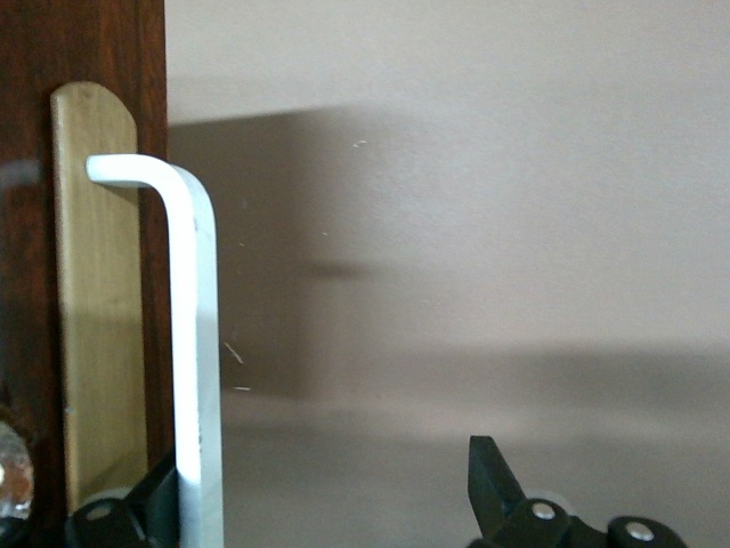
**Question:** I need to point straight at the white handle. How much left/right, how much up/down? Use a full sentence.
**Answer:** Aiming the tool tip at the white handle without moving forward requires 4 centimeters left and 8 centimeters up.

